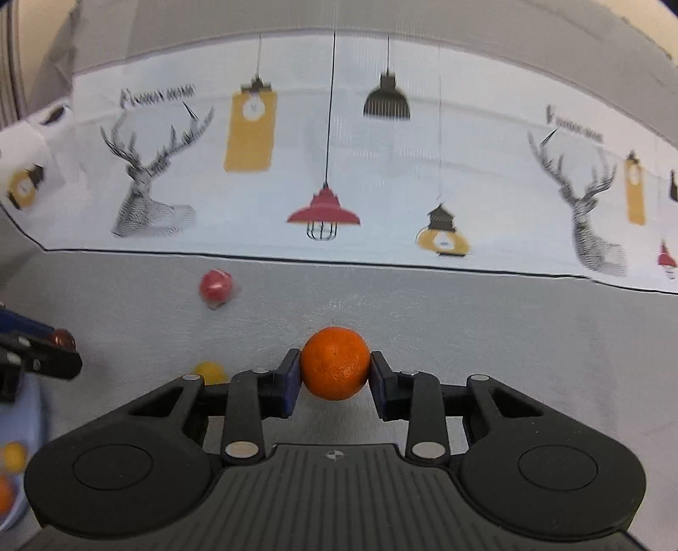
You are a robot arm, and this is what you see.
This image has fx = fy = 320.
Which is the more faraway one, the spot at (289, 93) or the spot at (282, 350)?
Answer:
the spot at (289, 93)
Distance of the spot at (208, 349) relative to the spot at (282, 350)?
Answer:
60 millimeters
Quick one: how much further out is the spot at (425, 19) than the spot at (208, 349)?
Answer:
65 millimeters
